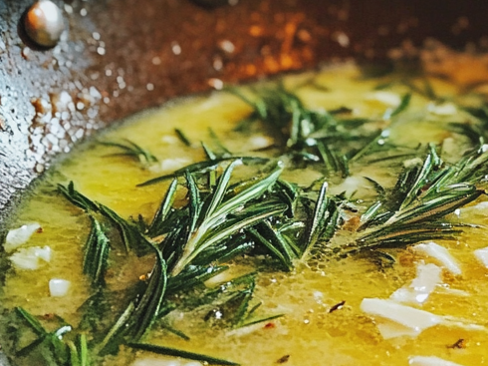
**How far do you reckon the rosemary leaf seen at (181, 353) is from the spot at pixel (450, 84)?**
194 mm

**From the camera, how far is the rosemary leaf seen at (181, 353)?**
364 mm

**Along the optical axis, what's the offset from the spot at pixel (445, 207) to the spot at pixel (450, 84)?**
104 mm

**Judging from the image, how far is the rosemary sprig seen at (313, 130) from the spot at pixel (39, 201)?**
78 mm

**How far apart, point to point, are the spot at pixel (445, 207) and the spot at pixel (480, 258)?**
28 mm

